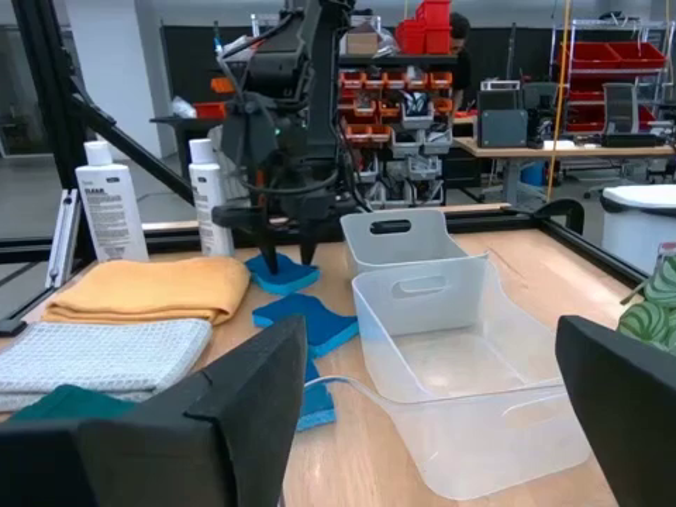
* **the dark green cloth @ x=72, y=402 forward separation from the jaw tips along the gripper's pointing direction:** 17.5 cm
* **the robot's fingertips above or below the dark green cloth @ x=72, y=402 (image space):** above
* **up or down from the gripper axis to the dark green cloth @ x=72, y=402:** down
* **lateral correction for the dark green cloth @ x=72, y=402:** left 24.9 cm
